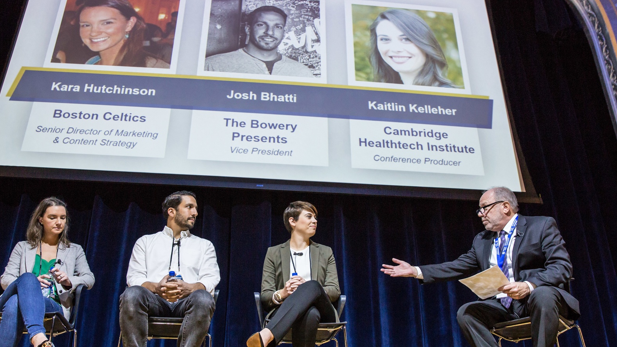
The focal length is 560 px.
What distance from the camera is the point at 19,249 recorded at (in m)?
2.95

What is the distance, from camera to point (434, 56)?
3.97 m

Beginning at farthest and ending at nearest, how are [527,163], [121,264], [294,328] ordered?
[527,163] → [121,264] → [294,328]

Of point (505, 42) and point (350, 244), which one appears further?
point (505, 42)

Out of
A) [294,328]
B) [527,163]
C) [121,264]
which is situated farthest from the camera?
[527,163]

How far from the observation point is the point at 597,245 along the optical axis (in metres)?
4.05

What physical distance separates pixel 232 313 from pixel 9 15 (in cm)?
286

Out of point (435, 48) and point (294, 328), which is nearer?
point (294, 328)

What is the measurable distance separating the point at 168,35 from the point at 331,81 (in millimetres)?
1149

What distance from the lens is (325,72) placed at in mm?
3796

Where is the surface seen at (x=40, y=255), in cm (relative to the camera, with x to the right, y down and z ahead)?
(-138, 42, 296)

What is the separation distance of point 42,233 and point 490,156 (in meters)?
2.69

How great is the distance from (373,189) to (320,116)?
592 millimetres

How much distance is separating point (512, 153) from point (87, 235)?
2.83m

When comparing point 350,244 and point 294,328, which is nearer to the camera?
point 294,328

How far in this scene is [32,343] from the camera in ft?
7.79

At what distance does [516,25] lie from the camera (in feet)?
15.7

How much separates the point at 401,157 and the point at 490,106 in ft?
2.65

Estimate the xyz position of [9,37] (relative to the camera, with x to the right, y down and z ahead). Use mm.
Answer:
(-2225, -1017, 4236)

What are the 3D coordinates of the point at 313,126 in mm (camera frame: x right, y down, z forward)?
(31, -303, 3580)

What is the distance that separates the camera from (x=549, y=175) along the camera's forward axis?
4.27 metres

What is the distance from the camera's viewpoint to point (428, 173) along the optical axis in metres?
3.51

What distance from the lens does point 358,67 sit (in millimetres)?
3852
